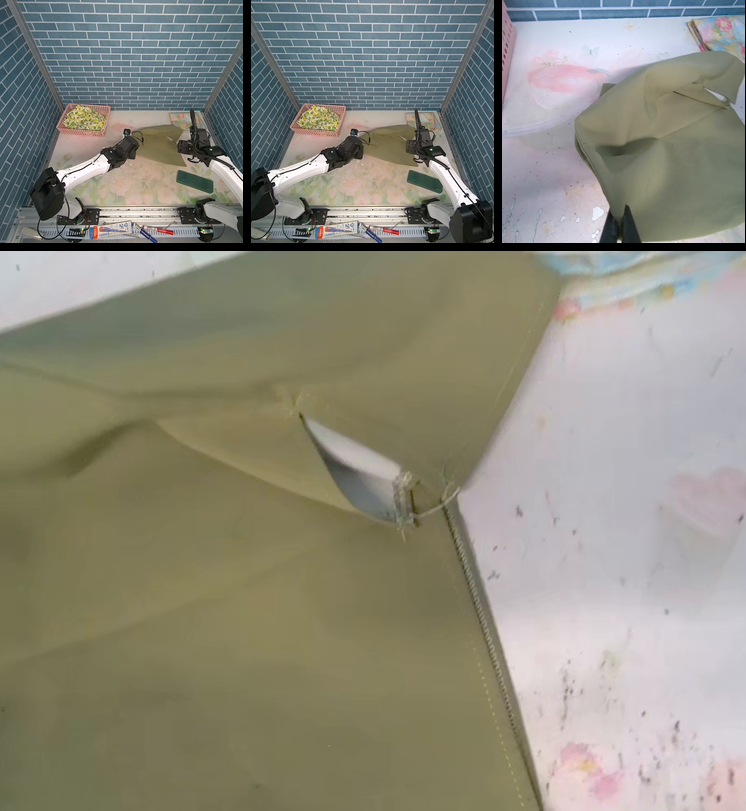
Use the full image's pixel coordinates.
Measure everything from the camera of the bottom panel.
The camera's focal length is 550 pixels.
### How far is the point at (737, 415) from where the picture was taken?
(A) 25.8cm (B) 41.6cm
A

### Tell me how far into the scene the point at (667, 506) sits, measured from the camera.
(A) 25.2cm (B) 54.4cm
A

### From where this photo was taken, how far away is the point at (515, 676)?
(A) 24.2cm (B) 40.7cm
A

### From this vantage point, how far off is the point at (671, 477)?
(A) 17.4cm (B) 25.6cm
B

